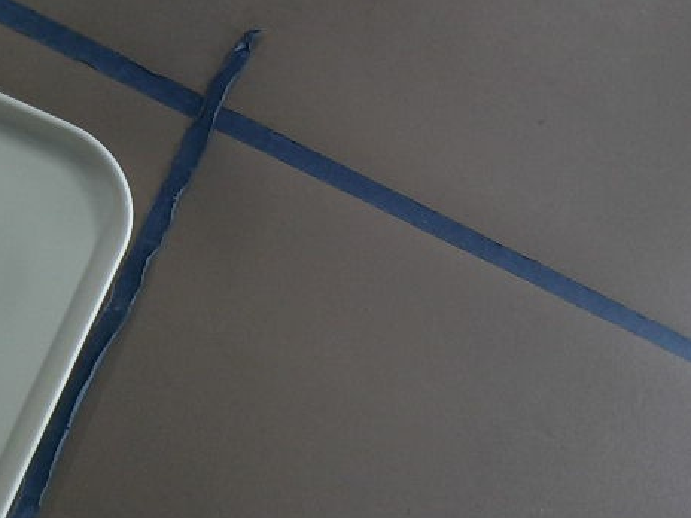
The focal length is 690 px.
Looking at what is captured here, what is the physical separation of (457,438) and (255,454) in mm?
88

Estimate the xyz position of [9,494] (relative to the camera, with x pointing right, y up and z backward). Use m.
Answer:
(-0.119, -0.084, -0.243)

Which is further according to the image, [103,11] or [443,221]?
[443,221]

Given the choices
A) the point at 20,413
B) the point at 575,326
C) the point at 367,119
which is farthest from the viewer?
the point at 575,326

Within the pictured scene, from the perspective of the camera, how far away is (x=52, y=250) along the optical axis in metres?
0.254

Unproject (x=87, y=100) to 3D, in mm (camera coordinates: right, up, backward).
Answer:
(-97, 60, -264)

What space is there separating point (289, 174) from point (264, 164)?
0.011m

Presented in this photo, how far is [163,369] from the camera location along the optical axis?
26.5 cm

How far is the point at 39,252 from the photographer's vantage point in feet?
0.830

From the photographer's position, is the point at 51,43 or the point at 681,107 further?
the point at 681,107

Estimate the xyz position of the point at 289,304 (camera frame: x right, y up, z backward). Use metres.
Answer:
(-0.023, -0.018, -0.281)

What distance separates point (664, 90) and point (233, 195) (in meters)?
0.217

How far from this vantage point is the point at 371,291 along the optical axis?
29.1 centimetres

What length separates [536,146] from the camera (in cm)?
31.8

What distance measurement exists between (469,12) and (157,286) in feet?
0.594

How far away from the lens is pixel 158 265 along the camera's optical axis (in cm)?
26.8

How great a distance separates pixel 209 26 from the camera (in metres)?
0.280

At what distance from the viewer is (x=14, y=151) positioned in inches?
9.97

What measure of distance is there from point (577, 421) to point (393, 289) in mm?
108

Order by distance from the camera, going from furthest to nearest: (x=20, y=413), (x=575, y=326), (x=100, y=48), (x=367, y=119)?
1. (x=575, y=326)
2. (x=367, y=119)
3. (x=100, y=48)
4. (x=20, y=413)

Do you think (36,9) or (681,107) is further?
(681,107)

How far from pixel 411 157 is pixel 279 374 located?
108 millimetres

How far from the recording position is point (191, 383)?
268mm
